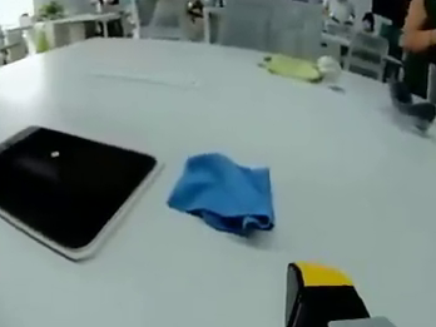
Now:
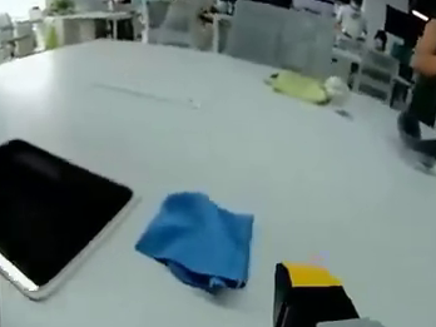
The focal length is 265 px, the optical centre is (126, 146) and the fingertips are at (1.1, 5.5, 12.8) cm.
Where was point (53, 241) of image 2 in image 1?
[86, 208]
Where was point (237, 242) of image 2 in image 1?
[259, 190]
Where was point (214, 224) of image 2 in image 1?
[235, 177]
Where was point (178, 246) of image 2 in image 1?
[207, 197]
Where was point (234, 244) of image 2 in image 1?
[258, 192]
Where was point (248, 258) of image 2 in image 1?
[272, 204]
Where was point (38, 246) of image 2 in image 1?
[72, 214]
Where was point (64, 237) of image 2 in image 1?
[97, 203]
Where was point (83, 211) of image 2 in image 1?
[109, 182]
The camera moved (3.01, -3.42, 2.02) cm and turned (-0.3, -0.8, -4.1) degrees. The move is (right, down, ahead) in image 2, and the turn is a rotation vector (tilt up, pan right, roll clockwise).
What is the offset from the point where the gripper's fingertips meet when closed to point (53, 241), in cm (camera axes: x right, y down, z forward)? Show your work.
Match in image 1: (86, 208)
Lens distortion: too large to triangulate
Estimated depth ≈ 23.2 cm
Right of the camera ≈ -6.9 cm
Down from the camera ≈ 8.9 cm
Offset = (right, down, depth) − fingertips = (-6.9, 8.9, 23.2) − (1.1, 5.5, 12.8) = (-8.0, 3.4, 10.4) cm
Between the fingers? no
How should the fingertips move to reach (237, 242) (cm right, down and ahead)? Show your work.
Match in image 1: (259, 190)
Lens distortion: too large to triangulate
Estimated depth ≈ 20.8 cm
Right of the camera ≈ 9.8 cm
Down from the camera ≈ 8.5 cm
Offset = (right, down, depth) − fingertips = (9.8, 8.5, 20.8) − (1.1, 5.5, 12.8) = (8.7, 3.0, 8.0) cm
Between the fingers? no
